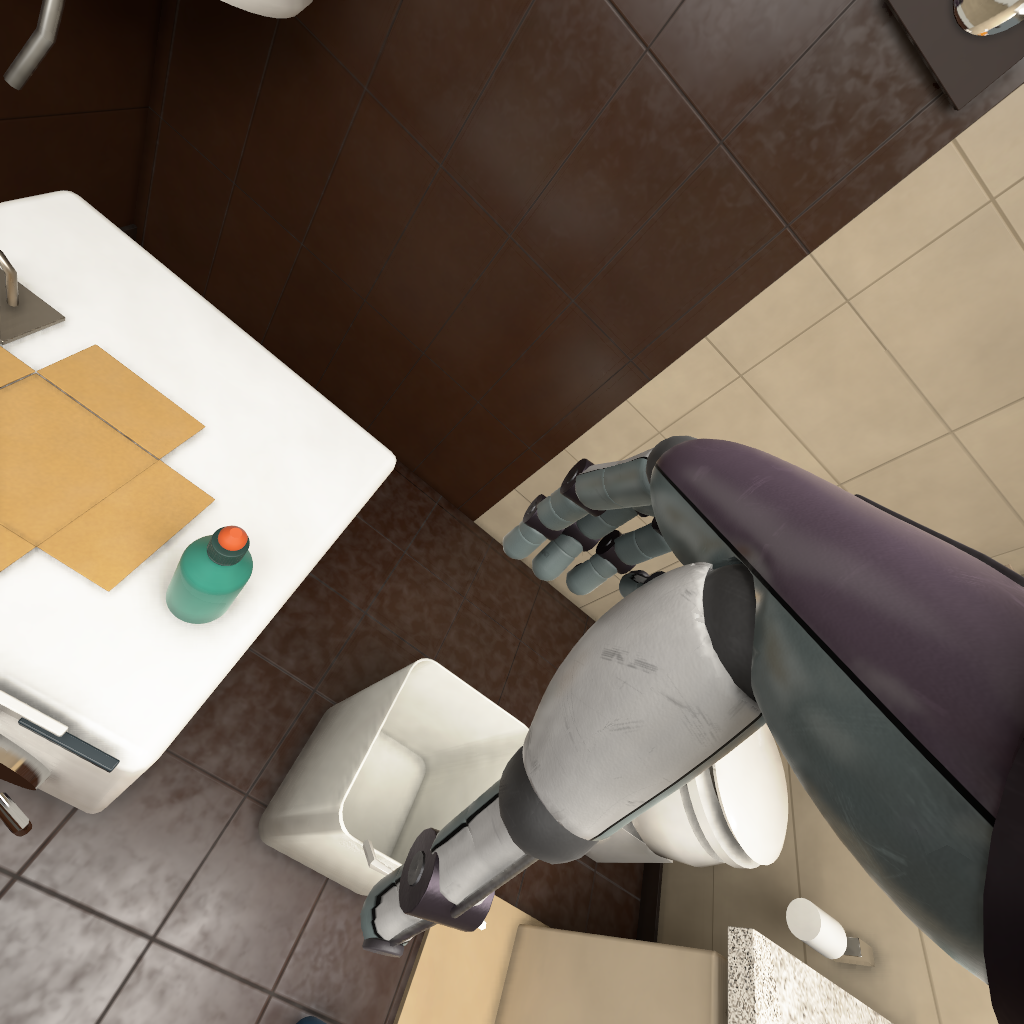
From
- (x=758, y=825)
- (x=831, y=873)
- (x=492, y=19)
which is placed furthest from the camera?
(x=831, y=873)

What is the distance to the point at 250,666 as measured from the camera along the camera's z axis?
1441 millimetres

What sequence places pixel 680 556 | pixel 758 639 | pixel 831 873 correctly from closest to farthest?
pixel 758 639 < pixel 680 556 < pixel 831 873

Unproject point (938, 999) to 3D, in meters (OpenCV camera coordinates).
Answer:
(0.984, 1.125, 1.169)

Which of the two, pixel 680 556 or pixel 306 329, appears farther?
pixel 306 329

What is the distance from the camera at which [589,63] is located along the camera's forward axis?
1.141 meters

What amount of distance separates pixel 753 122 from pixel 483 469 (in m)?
1.305

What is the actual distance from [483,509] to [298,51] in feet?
4.972

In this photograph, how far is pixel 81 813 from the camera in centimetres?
110.9

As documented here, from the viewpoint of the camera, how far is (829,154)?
1117mm

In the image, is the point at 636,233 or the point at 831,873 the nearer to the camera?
the point at 636,233

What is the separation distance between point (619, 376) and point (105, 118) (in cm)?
162.9

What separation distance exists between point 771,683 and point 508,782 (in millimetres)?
59

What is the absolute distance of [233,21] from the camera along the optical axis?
129.8 centimetres

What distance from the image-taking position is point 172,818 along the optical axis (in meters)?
1.195

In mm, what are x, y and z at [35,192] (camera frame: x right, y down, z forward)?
(-1313, -881, 1396)

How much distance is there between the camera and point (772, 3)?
3.286 feet

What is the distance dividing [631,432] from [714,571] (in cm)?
168.7

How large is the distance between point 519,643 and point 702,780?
0.878 metres

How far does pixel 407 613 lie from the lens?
5.988 feet

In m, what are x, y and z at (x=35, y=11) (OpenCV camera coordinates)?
(-1.039, -1.091, 1.104)

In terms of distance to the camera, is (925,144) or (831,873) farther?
(831,873)

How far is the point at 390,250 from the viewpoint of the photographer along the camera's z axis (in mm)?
1559
